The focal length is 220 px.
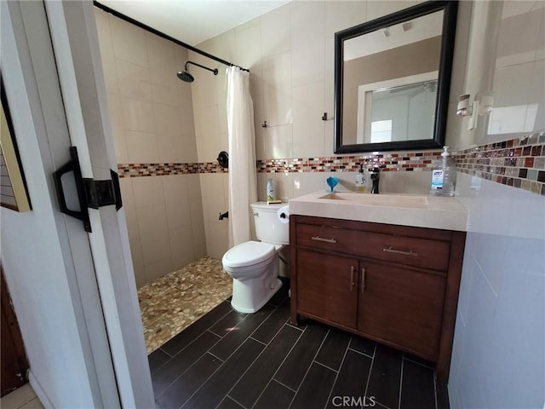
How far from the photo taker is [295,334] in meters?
1.40

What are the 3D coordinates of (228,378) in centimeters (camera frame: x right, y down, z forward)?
(-22, 89, 113)

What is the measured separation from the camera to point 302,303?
4.63ft

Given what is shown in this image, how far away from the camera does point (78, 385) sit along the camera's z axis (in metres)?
0.63

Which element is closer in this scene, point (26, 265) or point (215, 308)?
point (26, 265)

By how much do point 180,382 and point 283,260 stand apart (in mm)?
1133

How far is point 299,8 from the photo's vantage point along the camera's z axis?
5.30ft

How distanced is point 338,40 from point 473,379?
1859 mm

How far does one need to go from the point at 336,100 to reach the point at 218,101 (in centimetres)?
118

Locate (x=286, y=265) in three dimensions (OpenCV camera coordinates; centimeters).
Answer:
(13, 56, 203)

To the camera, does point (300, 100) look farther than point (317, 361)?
Yes

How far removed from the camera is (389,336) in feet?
3.83

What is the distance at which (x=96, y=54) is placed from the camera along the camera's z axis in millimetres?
451

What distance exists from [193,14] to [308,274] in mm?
2132

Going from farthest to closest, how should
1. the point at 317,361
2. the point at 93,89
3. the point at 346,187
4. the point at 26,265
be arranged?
the point at 346,187 > the point at 317,361 > the point at 26,265 > the point at 93,89

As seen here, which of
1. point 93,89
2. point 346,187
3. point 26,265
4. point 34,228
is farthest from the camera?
point 346,187

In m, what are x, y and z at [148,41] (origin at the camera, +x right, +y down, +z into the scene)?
(-1.07, -1.41, 1.92)

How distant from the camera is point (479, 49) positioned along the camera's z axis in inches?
40.2

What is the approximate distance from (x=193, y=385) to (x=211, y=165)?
1.83 m

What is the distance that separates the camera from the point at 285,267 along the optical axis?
2039 mm

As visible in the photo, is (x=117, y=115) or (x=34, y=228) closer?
(x=34, y=228)

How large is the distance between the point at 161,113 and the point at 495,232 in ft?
7.80

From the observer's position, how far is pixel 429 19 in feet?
4.15
